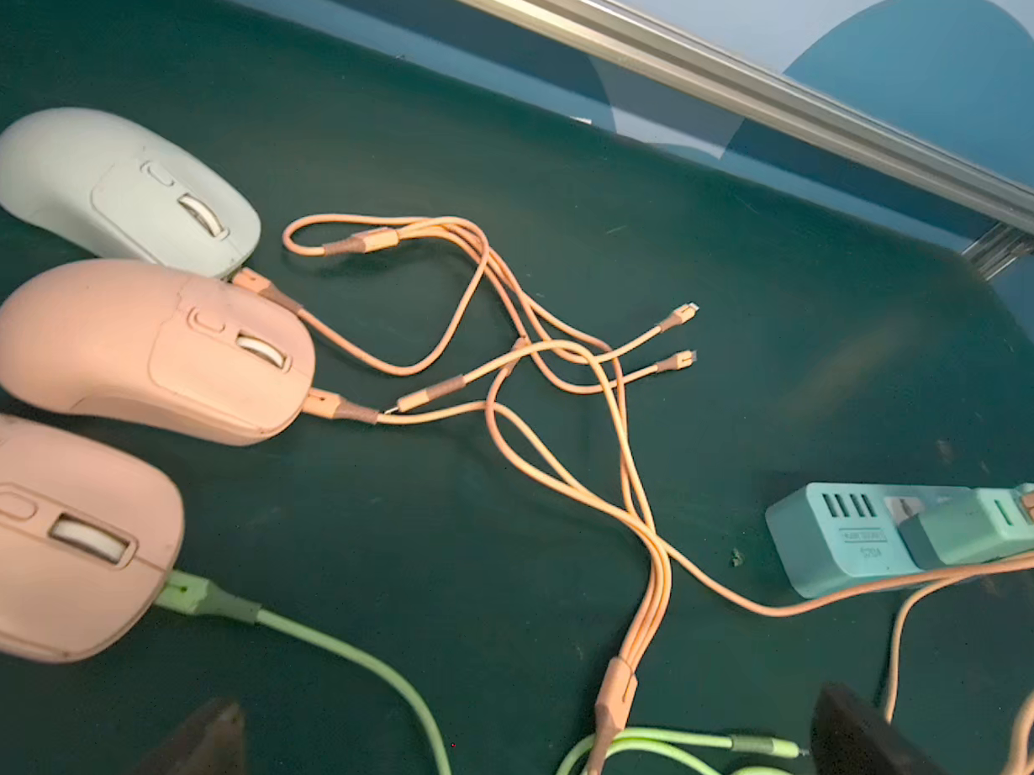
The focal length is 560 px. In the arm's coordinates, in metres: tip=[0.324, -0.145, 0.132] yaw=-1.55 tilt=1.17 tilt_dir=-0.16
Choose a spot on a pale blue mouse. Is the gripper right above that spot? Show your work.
Pale blue mouse: at (114, 183)
Spot straight below the gripper: (378, 773)
Error right in the picture ≈ -0.141 m
Error up in the picture ≈ 0.180 m
Picture right, in the arm's axes = (cos(yaw), sin(yaw)) = (cos(-1.55), sin(-1.55)) = (0.021, -1.000)
Picture up, in the arm's axes = (-sin(yaw), cos(yaw)) = (1.000, 0.021)
Move = error right · picture right + error up · picture up = -0.141 · (0.021, -1.000) + 0.180 · (1.000, 0.021) = (0.177, 0.145) m
Goal = tip + move = (0.324, -0.145) + (0.177, 0.145) = (0.501, 0.000) m
Distance to move = √(0.177² + 0.145²) = 0.229 m
Lined up (within 0.02 m)? 0.229 ≥ 0.02, so no
